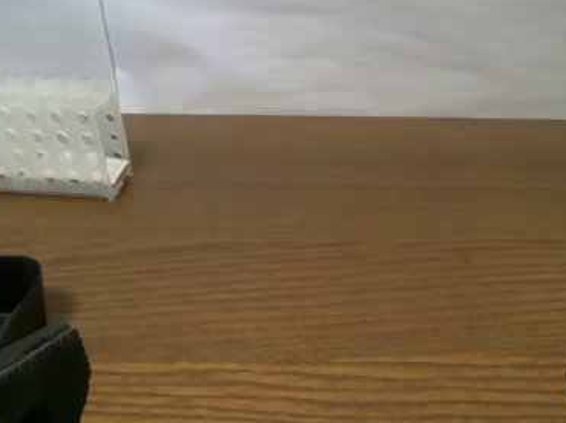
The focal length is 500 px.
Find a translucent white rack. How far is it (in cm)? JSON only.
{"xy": [17, 134], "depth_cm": 42.5}
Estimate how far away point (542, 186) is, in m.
0.505
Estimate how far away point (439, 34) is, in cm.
59.2
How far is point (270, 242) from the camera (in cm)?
41.0
